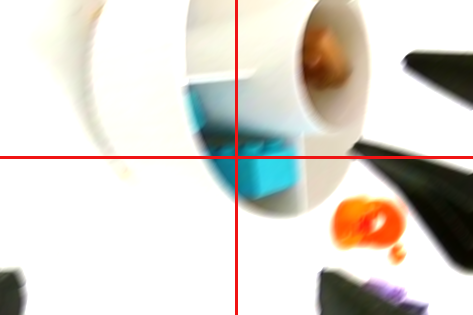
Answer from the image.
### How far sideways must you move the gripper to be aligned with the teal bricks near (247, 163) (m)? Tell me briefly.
0.035 m to the right, more or less.

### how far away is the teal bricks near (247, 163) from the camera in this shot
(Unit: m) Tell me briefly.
Approximately 0.235 m.

